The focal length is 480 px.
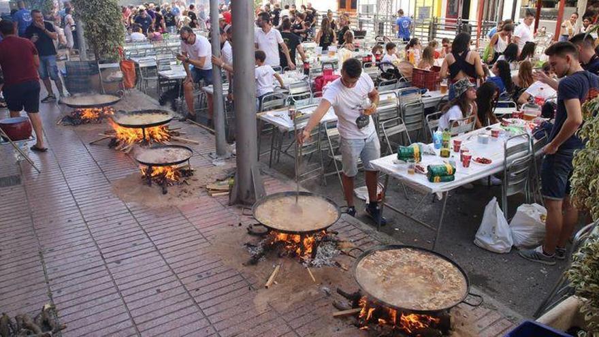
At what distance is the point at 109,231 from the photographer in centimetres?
532

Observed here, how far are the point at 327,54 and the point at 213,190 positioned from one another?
7.66 metres

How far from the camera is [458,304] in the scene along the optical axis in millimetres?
3584

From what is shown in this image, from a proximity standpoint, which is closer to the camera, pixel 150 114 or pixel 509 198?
pixel 509 198

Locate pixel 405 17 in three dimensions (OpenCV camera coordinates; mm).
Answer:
(4289, -6123, 19266)

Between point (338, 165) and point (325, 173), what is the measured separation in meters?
0.52

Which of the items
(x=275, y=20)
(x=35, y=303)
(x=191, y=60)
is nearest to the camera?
(x=35, y=303)

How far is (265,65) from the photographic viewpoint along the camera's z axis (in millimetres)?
8500

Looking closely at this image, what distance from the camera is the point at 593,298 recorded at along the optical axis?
227 cm

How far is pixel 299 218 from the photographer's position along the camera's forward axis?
15.2ft

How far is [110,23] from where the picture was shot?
11.3 meters

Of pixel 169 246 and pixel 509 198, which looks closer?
pixel 169 246

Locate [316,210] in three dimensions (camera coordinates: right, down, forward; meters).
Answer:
(0.17, 0.42, 4.79)

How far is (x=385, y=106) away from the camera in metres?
7.68

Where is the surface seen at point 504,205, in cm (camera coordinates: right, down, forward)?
(236, 43, 548)

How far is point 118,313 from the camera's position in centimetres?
394

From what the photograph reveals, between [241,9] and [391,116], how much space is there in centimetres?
338

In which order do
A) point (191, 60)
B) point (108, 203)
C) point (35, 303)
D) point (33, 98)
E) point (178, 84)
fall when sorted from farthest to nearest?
point (178, 84)
point (191, 60)
point (33, 98)
point (108, 203)
point (35, 303)

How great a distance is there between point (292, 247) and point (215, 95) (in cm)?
325

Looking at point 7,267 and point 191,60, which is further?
point 191,60

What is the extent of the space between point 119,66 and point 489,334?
1055 centimetres

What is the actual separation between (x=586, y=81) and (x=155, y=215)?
15.8ft

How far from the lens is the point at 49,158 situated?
7.59 m
